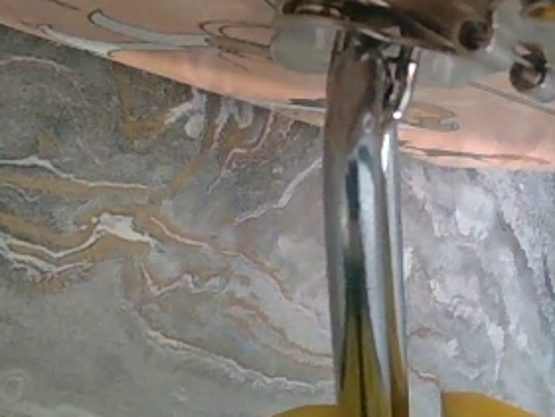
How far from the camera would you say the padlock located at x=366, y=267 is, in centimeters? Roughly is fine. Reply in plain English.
The camera is separated from the padlock located at x=366, y=267 by 7 cm.
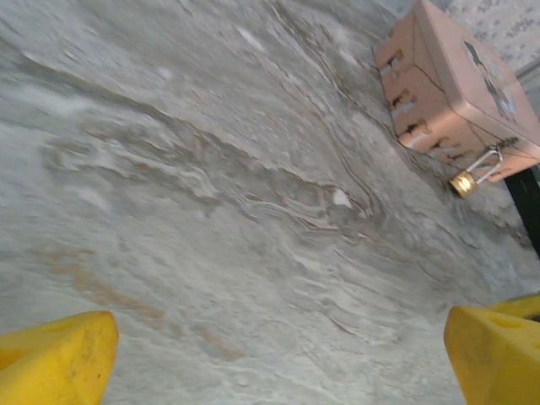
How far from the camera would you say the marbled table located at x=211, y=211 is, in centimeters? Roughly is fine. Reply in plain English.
The camera is separated from the marbled table located at x=211, y=211 by 22 cm.
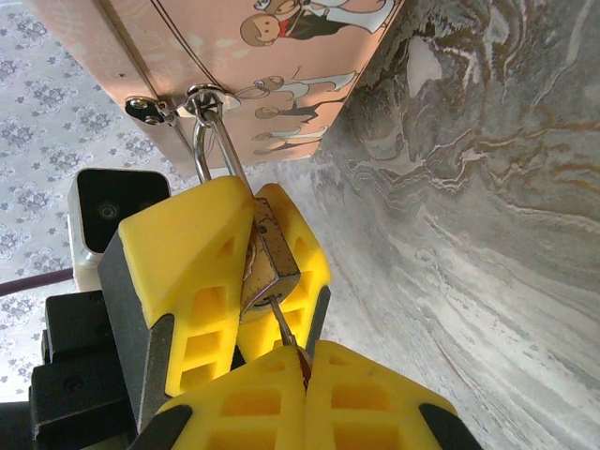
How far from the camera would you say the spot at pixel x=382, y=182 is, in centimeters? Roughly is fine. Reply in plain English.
The camera is separated from the spot at pixel x=382, y=182 by 17 cm.
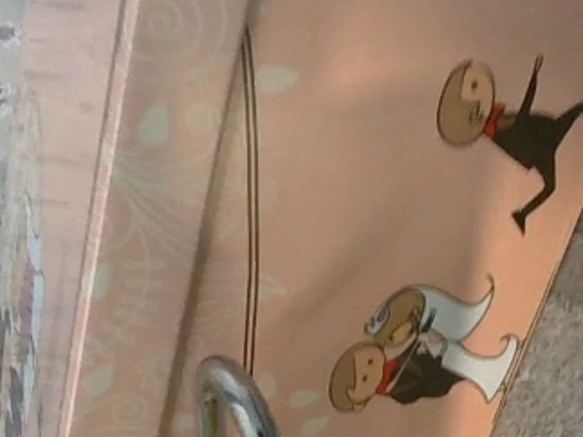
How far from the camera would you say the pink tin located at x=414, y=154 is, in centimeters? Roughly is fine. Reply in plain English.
The camera is separated from the pink tin located at x=414, y=154 by 11 cm.
